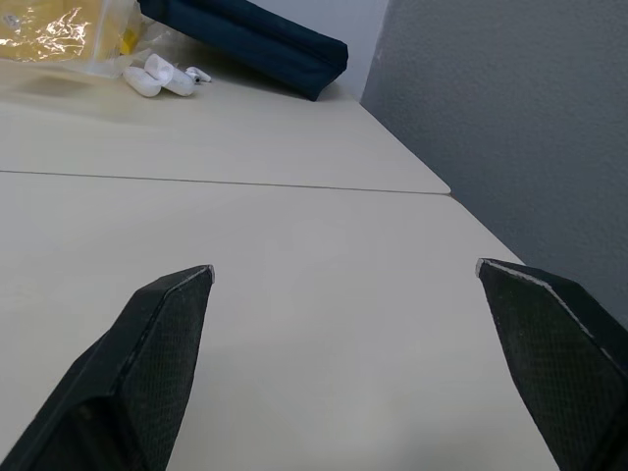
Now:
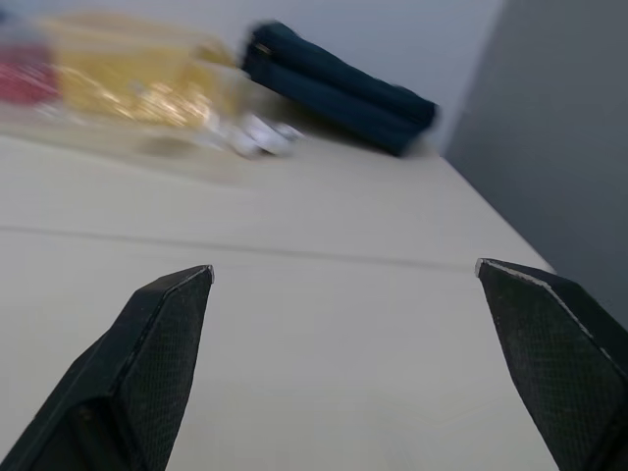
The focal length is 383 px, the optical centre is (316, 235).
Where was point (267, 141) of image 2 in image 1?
[170, 81]
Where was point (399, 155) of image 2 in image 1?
[315, 99]
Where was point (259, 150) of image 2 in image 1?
[162, 90]
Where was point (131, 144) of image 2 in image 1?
[9, 82]
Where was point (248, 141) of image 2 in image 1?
[149, 81]
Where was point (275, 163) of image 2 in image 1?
[181, 104]
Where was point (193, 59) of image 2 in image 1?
out of view
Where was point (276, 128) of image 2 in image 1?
[180, 68]
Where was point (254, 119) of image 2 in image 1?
[154, 56]
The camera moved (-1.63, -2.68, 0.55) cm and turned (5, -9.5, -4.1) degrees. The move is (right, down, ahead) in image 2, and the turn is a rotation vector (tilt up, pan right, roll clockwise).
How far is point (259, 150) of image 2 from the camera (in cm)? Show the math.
In image 1: (162, 90)
Lens distortion: small
Without the rotation = (162, 90) rotated by (-5, 9.5, 4.1) degrees = (244, 125)
Disparity in y = 125 - 150 = -25 px
Pixels from centre = 125 - 235 = -110 px
Depth = (focal length · move down - pixels from centre · move ahead) / disparity = (383 · (-2.68) - (-110) · 0.55) / (-25) = (-1026.44 - (-60.5)) / (-25) = -965.94 / (-25) = 38.6 cm
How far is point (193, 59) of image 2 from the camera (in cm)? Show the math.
In image 1: out of view, so can't triangulate
Depth ≈ 37.4 cm
